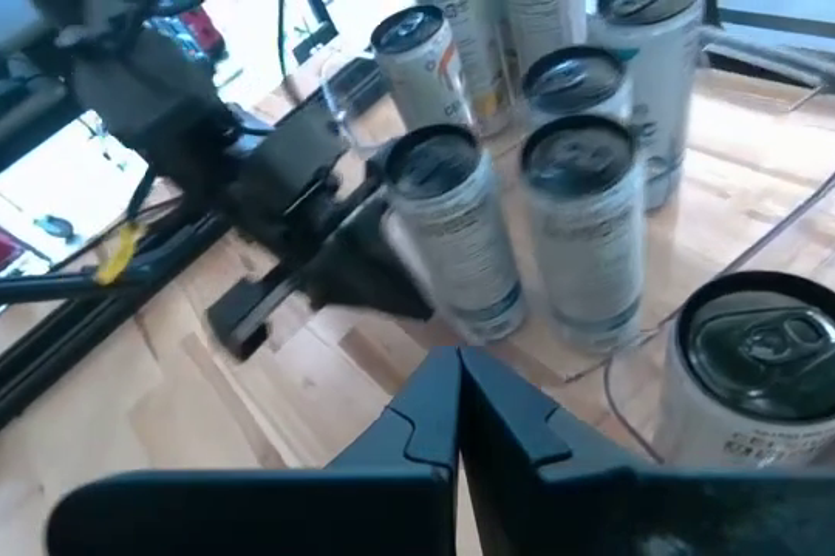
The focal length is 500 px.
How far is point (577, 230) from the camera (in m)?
0.24
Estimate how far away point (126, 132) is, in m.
0.25
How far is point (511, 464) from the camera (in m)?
0.07
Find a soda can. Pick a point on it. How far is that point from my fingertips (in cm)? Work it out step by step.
Where the fingertips would meet: pixel (464, 364), depth ≈ 10.9 cm
Soda can: pixel (444, 200), depth ≈ 25.3 cm
Forward = object depth - fingertip depth = 25.3 - 10.9 = 14.4 cm
Right of the fingertips ≈ 0.4 cm
Down from the fingertips ≈ -5.8 cm
Total distance = √(forward² + right² + down²) = √(14.4² + 0.4² + (-5.8)²) = 15.5 cm
